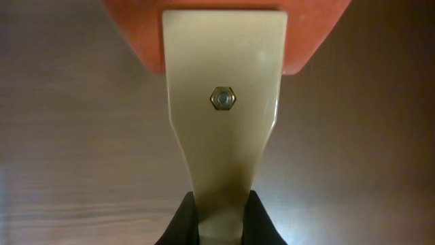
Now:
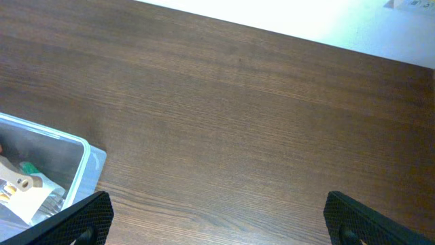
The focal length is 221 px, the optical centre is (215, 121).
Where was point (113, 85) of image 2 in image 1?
out of view
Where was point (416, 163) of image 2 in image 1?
out of view
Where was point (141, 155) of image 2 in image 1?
[54, 154]
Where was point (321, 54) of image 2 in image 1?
out of view
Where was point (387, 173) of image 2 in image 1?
[412, 83]
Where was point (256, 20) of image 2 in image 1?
out of view
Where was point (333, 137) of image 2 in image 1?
[329, 52]
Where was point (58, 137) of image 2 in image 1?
out of view
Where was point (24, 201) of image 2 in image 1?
out of view
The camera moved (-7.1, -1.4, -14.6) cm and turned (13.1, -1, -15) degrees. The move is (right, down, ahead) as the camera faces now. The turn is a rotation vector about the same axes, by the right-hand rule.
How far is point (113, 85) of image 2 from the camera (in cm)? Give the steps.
In image 1: out of view, so can't triangulate
Depth: about 44.6 cm
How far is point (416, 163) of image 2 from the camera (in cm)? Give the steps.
In image 1: out of view, so can't triangulate
Depth: about 46.3 cm
